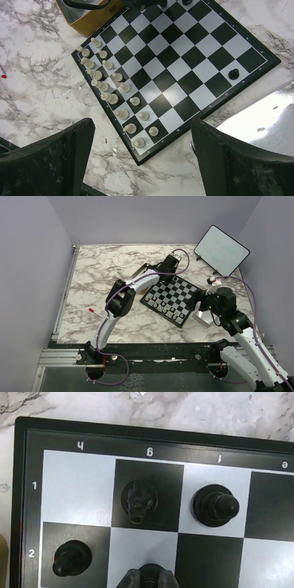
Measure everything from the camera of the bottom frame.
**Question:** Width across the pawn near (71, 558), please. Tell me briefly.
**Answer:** Something like 17 millimeters.

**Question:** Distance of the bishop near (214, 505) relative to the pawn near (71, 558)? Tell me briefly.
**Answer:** Estimated: 69 millimeters.

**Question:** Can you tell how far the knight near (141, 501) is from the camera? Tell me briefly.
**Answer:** 145 millimeters from the camera.

